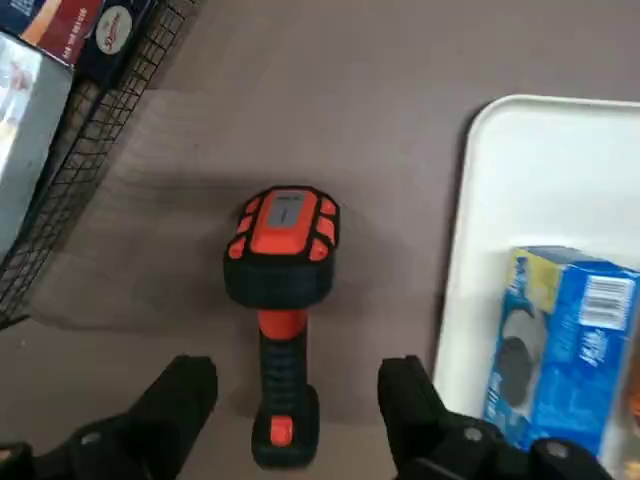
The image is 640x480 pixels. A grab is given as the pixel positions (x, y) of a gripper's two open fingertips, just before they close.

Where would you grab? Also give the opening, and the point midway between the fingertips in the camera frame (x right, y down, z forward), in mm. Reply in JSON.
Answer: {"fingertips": [[221, 234], [347, 271]], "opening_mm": 84, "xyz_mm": [-25, 5, 247]}

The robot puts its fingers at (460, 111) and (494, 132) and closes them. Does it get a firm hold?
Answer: Yes

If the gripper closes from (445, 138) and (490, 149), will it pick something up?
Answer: Yes

